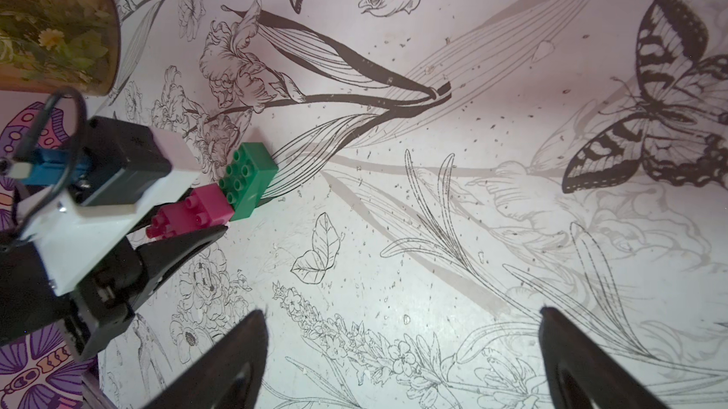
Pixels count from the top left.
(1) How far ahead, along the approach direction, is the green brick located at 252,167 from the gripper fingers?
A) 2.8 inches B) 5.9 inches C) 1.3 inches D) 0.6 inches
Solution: B) 5.9 inches
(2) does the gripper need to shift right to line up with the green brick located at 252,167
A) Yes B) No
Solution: B) No
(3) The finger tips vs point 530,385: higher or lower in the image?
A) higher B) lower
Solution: A) higher
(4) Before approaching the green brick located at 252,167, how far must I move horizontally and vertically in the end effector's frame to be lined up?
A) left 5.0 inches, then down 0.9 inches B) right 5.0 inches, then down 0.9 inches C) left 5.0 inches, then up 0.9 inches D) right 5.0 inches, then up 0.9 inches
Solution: A) left 5.0 inches, then down 0.9 inches
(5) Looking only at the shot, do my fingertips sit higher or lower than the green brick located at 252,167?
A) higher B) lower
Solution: B) lower
